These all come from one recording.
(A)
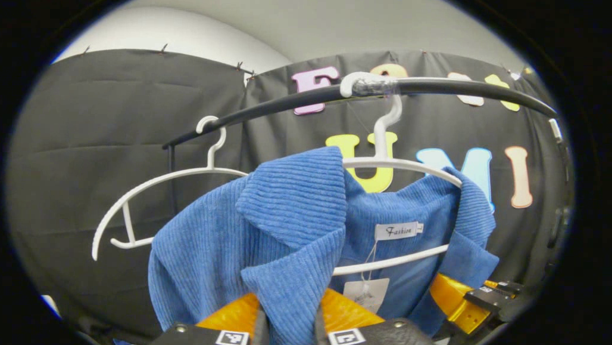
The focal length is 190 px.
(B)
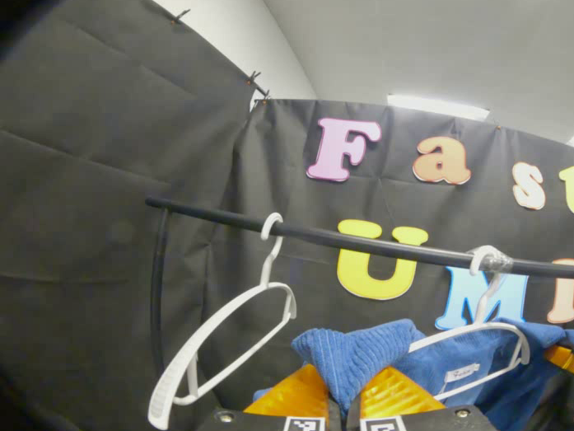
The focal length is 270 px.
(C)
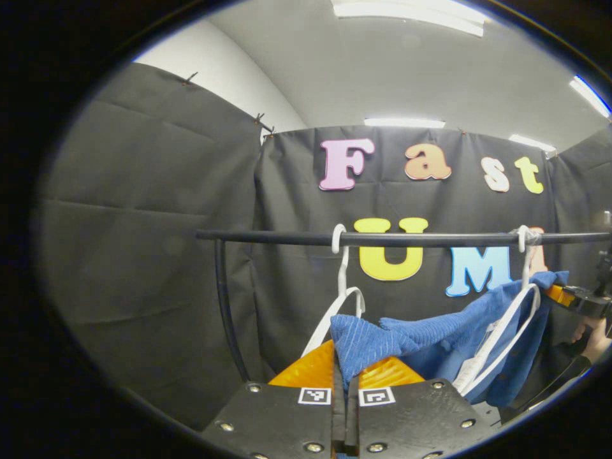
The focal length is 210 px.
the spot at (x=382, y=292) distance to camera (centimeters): 86.2
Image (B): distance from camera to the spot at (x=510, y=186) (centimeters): 81.7
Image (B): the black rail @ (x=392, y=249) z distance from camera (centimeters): 25.7
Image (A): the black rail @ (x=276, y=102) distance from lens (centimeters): 21.1
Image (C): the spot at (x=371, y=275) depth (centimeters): 89.4
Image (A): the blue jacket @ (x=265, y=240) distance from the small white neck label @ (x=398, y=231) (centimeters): 12.4
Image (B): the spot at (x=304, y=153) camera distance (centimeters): 115.8
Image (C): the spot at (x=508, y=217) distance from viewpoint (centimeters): 68.6
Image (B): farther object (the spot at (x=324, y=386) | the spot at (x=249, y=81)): spot at (x=249, y=81)
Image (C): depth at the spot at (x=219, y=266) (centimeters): 32.7
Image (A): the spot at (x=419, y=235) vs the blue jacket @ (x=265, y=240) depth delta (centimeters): 5.1
